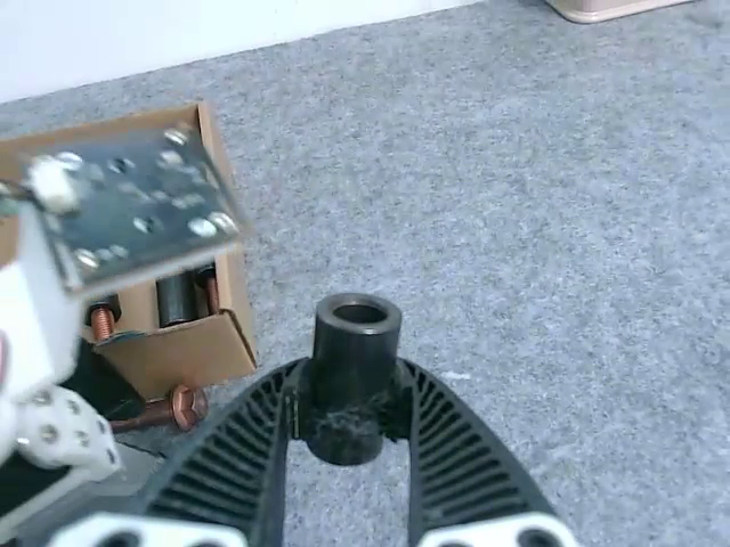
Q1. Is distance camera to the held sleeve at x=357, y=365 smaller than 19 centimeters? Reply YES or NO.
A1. YES.

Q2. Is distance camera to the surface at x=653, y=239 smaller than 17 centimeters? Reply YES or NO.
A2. NO.

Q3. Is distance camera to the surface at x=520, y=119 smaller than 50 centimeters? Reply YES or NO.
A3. YES.

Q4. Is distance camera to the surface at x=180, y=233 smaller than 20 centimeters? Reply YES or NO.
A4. YES.

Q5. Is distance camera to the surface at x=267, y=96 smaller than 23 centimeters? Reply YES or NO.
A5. NO.

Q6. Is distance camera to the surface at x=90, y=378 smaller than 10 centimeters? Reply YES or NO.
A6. NO.

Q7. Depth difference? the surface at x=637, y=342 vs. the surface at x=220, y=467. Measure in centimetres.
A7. Approximately 15.6 centimeters.

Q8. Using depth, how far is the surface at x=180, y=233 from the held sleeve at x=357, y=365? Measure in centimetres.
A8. Approximately 5.5 centimeters.

